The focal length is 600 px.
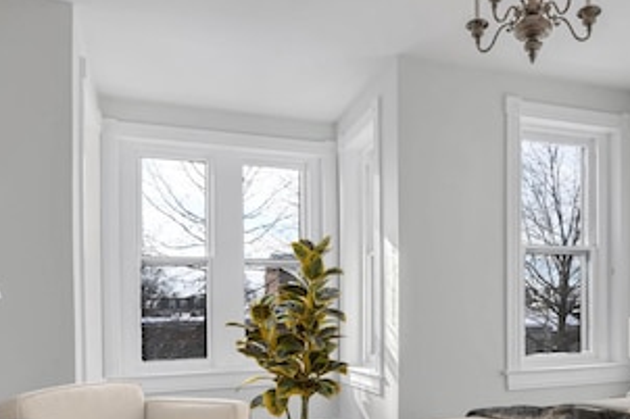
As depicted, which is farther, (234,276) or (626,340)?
(234,276)

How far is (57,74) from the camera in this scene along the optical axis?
3.58m

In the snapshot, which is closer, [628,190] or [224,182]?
[628,190]

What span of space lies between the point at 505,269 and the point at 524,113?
116 centimetres

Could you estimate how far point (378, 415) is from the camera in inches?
161

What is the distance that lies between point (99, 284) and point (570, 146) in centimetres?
376

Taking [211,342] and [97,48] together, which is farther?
[211,342]

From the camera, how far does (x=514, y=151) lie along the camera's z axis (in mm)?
4211

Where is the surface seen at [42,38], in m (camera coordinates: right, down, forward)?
(-1.38, -0.85, 3.59)

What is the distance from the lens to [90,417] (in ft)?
9.85

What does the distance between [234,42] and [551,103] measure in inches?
89.0

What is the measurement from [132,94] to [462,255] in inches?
110

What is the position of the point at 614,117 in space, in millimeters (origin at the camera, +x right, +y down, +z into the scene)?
(2341, -712, 4516)

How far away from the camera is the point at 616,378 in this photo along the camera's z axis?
4207 millimetres

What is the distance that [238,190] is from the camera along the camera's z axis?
17.3 ft

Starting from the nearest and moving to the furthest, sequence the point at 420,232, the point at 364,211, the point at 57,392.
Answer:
1. the point at 57,392
2. the point at 420,232
3. the point at 364,211

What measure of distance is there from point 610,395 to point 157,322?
366 centimetres

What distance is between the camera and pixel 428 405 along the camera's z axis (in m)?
3.78

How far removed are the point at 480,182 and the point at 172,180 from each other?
255 centimetres

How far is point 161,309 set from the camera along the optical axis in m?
5.07

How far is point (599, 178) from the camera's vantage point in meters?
4.55

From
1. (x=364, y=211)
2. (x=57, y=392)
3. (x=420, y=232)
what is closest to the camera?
(x=57, y=392)

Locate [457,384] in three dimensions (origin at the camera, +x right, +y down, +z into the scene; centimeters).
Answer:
(98, 120, 386)
